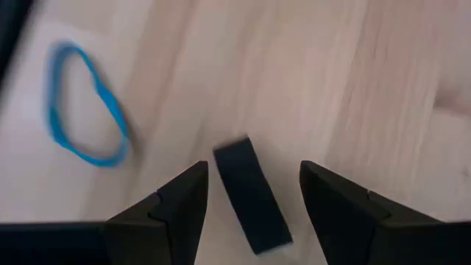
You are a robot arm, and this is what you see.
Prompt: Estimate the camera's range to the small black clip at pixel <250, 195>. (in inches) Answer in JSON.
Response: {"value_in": 4.4}

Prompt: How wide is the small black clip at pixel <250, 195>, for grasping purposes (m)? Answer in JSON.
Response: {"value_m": 0.020}

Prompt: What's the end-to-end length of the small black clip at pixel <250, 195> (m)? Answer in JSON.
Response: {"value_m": 0.053}

